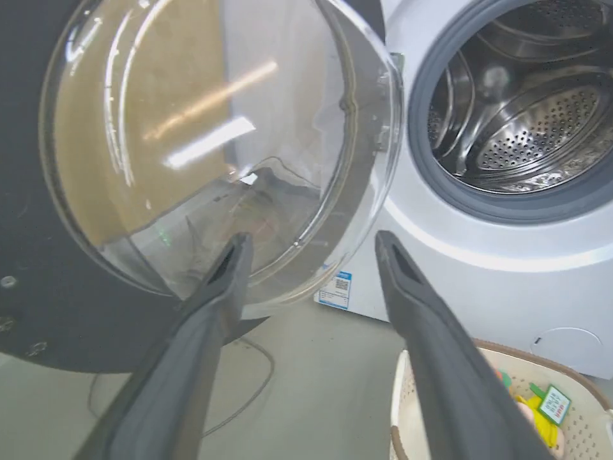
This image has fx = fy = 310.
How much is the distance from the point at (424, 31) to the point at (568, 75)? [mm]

479

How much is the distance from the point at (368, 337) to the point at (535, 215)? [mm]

400

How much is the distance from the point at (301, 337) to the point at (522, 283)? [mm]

438

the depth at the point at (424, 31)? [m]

0.393

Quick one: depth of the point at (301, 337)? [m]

0.684

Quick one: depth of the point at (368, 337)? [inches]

26.6

